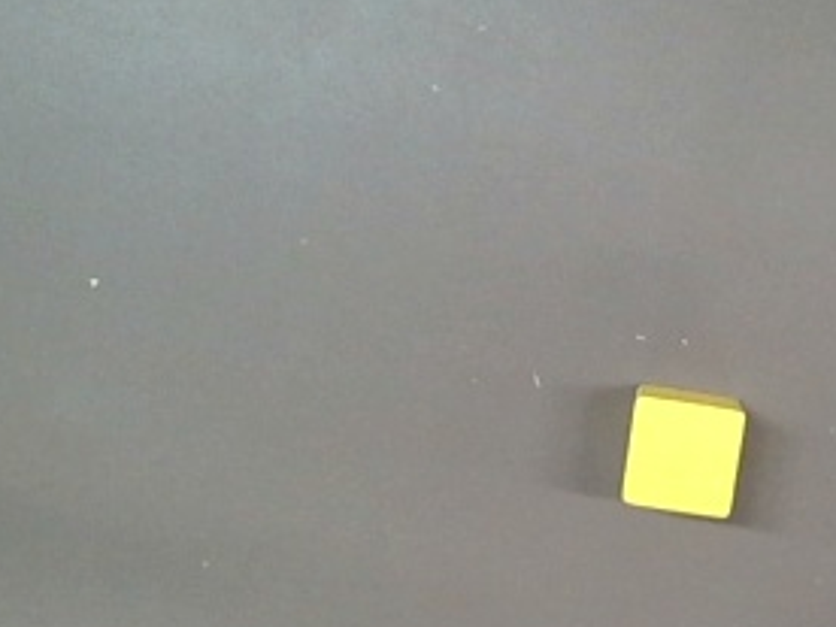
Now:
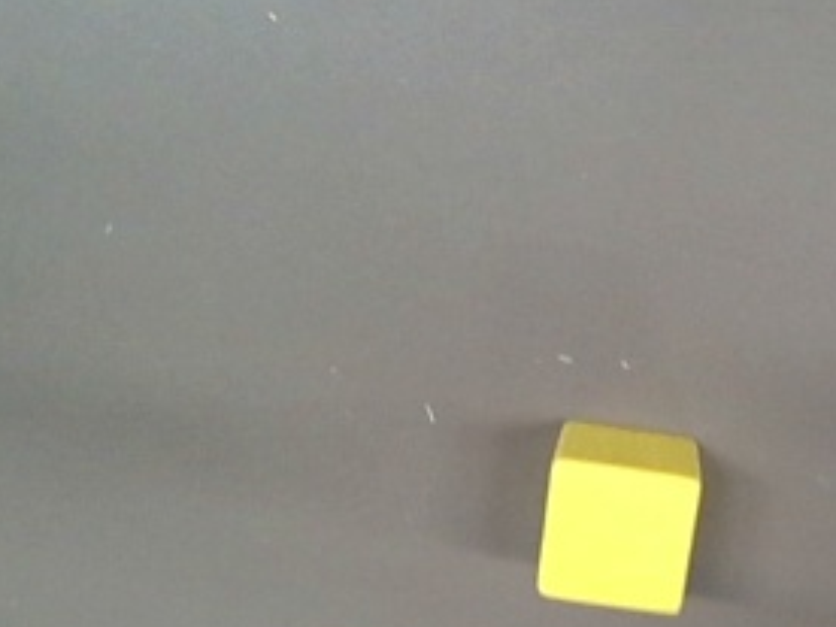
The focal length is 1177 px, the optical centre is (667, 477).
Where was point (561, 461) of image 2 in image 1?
[642, 398]
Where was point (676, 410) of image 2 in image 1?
[724, 377]
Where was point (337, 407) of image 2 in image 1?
[466, 375]
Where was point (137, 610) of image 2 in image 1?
[300, 540]
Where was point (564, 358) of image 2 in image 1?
[639, 337]
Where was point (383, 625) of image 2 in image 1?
[492, 551]
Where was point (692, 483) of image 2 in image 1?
[739, 413]
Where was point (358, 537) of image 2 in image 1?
[477, 479]
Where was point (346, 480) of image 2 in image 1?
[470, 432]
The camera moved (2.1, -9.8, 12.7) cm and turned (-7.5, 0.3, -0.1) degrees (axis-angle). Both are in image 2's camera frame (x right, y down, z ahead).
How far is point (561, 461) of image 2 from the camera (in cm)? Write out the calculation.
In image 1: (642, 398)
Lens distortion: small
Corrected for the turn = (642, 398) rotated by (7.5, -0.3, 0.1) degrees = (636, 241)
Shift in y = 241 − 461 = -220 px
Pixels from centre = 241 − 477 = -236 px
Depth = (focal length × move down − pixels from centre × move ahead) ÷ shift = (1177 × (-9.8) − (-236) × 12.7) ÷ (-220) = (-11534.6 − (-2997.2)) ÷ (-220) = -8537.4 ÷ (-220) = 38.8 cm
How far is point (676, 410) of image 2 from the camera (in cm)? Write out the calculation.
In image 1: (724, 377)
Lens distortion: small
Corrected for the turn = (724, 377) rotated by (7.5, -0.3, 0.1) degrees = (719, 219)
Shift in y = 219 − 410 = -191 px
Pixels from centre = 219 − 477 = -258 px
Depth = (focal length × move down − pixels from centre × move ahead) ÷ shift = (1177 × (-9.8) − (-258) × 12.7) ÷ (-191) = (-11534.6 − (-3276.6)) ÷ (-191) = -8258 ÷ (-191) = 43.2 cm
